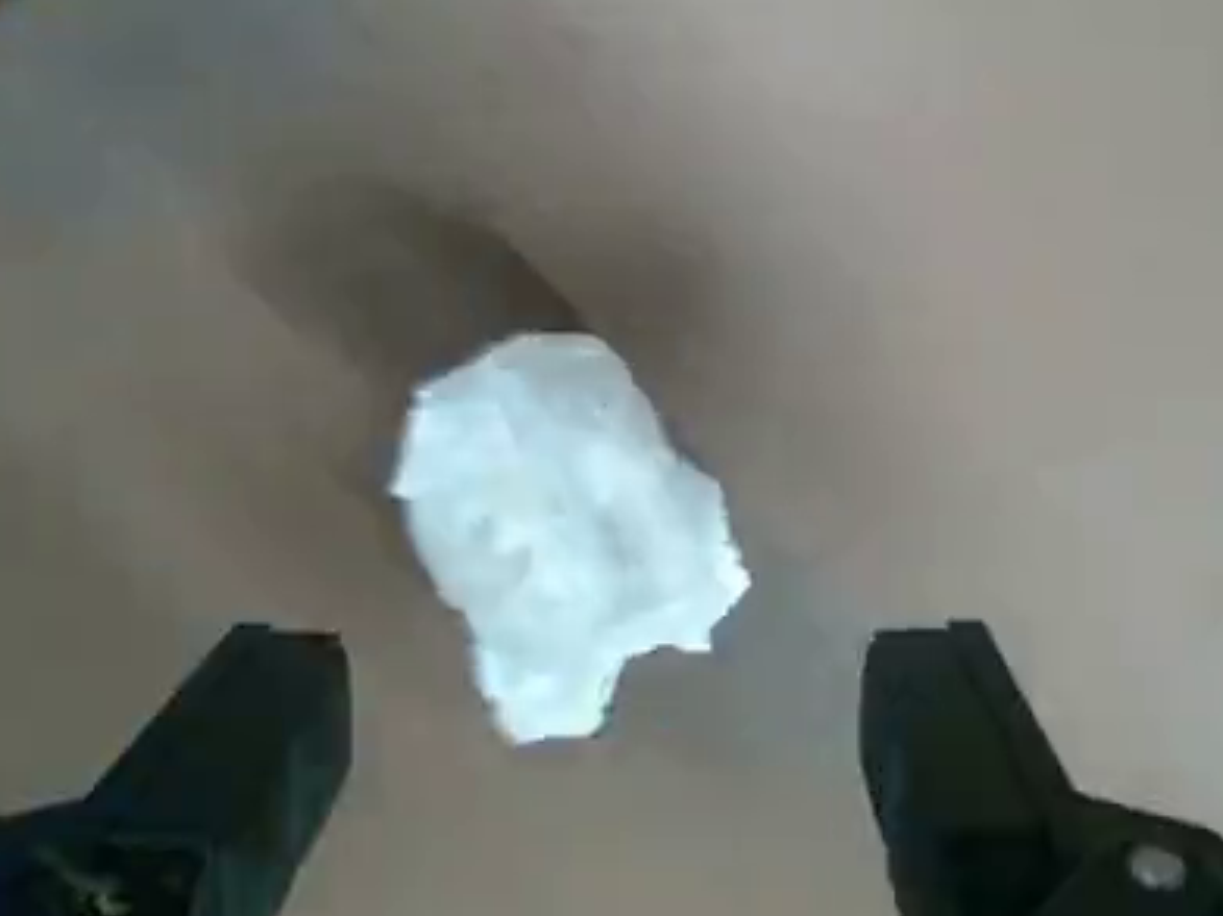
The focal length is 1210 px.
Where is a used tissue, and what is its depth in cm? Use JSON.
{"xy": [564, 529], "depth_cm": 26.0}
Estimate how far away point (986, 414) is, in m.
0.295
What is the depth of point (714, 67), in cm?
26.5
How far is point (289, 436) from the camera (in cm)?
27.6
